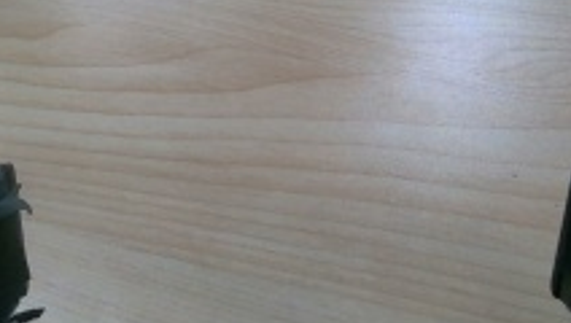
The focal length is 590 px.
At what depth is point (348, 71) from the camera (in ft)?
0.624

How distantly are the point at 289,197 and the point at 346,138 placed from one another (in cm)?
2.7

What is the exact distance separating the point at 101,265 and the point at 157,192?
0.084 feet

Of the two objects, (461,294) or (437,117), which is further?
(437,117)

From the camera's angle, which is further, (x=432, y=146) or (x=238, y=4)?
(x=238, y=4)

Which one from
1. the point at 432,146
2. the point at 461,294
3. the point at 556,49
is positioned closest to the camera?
the point at 461,294

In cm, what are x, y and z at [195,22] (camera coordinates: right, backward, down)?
(-3.3, -21.0, -5.0)

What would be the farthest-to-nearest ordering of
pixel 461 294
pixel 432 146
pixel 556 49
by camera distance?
pixel 556 49, pixel 432 146, pixel 461 294

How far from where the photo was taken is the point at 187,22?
210 millimetres

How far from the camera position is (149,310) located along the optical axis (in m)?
0.130

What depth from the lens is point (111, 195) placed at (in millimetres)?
154

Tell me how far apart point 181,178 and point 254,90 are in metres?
0.042

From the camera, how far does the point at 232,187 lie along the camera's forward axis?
0.512 ft

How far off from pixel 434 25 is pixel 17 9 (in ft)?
0.512

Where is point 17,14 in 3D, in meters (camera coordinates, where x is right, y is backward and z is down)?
(-0.103, -0.215, -0.056)

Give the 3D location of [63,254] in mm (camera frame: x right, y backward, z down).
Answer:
(-55, -141, 23)

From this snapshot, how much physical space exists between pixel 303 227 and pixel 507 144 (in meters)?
0.063

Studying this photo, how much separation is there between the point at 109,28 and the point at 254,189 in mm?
96

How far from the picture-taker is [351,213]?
149 millimetres

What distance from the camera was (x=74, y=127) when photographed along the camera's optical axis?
0.172m

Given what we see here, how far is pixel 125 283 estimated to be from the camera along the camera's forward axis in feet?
0.444

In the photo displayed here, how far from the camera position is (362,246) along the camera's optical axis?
0.142 m

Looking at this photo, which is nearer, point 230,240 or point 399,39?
point 230,240
